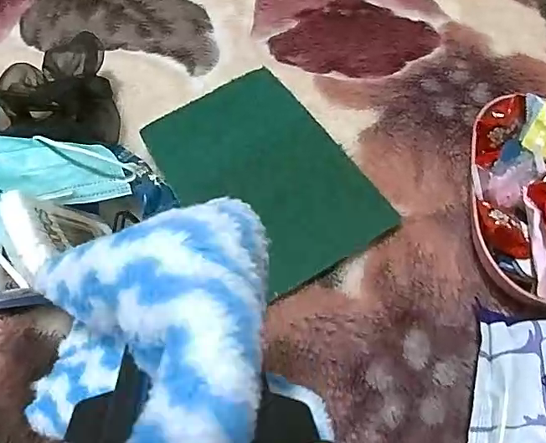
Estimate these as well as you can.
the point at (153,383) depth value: 92 millimetres.
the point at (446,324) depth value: 254 millimetres.
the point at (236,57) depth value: 396 millimetres.
